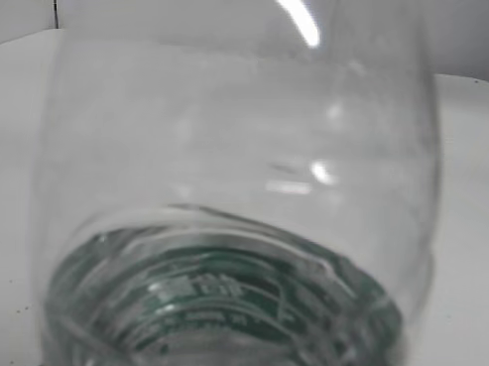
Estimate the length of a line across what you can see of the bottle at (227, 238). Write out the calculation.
True size ~ 22.4 cm
Edge pixels: (32, 238), (430, 238)
Size in the image = 430 - 32 = 398 px
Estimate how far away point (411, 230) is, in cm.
28.8
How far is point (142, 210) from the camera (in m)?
0.283
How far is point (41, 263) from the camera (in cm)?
24.0
